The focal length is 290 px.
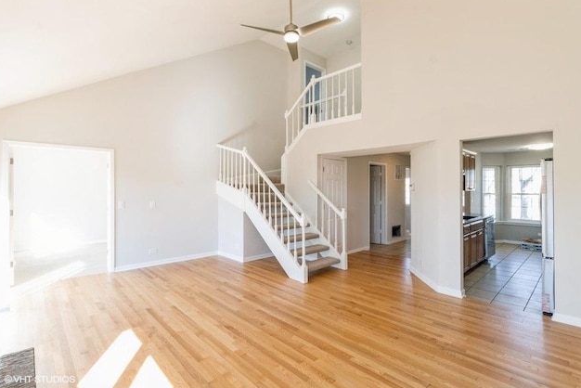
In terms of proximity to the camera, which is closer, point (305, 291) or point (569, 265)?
point (569, 265)

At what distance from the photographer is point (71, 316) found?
3.37 metres

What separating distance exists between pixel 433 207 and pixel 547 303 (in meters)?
1.62

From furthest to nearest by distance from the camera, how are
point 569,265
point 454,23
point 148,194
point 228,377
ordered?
point 148,194 → point 454,23 → point 569,265 → point 228,377

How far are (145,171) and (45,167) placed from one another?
13.1ft

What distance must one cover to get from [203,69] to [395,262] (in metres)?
5.72

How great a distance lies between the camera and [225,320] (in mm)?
3229

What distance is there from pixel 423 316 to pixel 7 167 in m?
5.86

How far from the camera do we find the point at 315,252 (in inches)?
199

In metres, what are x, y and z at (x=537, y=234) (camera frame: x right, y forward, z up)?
(6.16, 7.14, -1.00)

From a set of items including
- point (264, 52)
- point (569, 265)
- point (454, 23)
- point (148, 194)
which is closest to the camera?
point (569, 265)

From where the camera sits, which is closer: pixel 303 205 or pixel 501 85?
pixel 501 85

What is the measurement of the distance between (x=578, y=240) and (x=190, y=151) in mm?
6140

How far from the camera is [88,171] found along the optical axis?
818 cm

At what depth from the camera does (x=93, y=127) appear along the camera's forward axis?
4.90 meters

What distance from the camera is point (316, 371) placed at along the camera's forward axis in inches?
90.6

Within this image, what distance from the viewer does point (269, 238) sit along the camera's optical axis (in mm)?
5061

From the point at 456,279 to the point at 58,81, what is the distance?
5.98 m

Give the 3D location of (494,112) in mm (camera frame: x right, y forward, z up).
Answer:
(2445, 3436, 975)

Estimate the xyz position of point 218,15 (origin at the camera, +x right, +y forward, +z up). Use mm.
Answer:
(-1093, 4373, 2716)

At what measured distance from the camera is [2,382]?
5.73ft

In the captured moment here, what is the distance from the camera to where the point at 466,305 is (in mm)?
3563

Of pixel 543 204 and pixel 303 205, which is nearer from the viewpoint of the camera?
pixel 543 204
